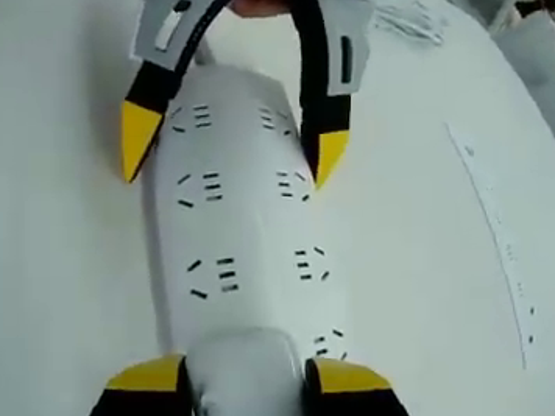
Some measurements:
Of the power strip at x=236, y=222 and the charger at x=250, y=379, the one sitting further away is the power strip.
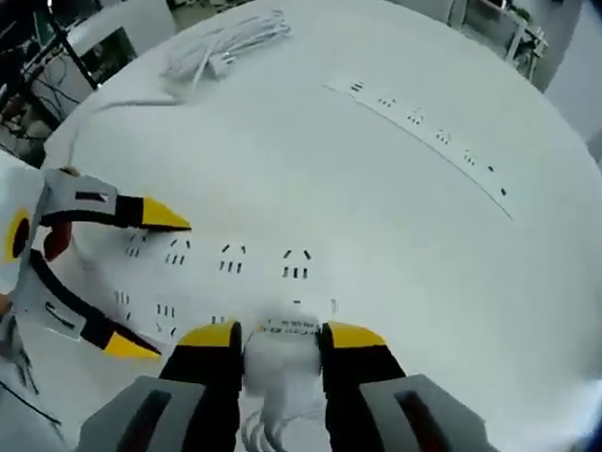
Of the desk at x=374, y=233 and the power strip at x=225, y=279, the one sitting further away is the desk.
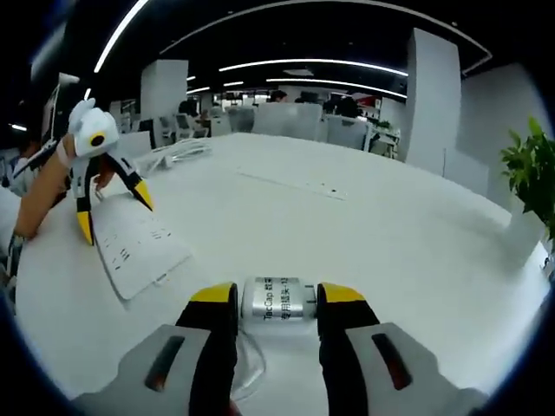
Of the spot at x=169, y=71 and the spot at x=219, y=294, the one sitting further away is the spot at x=169, y=71.
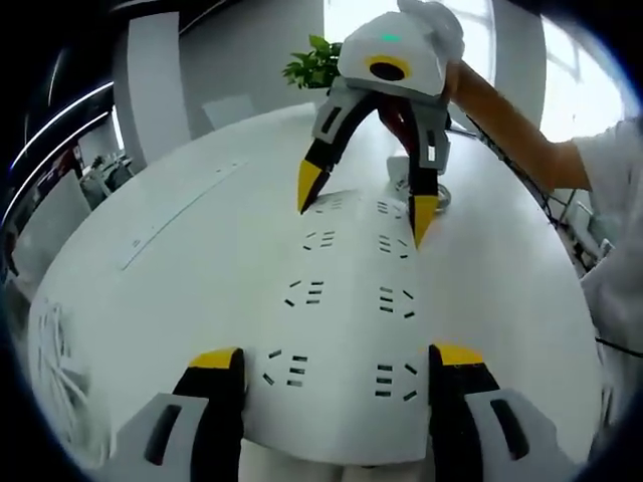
Of the white power strip at x=347, y=301 and the round white desk at x=181, y=261, the one sitting further away is the round white desk.
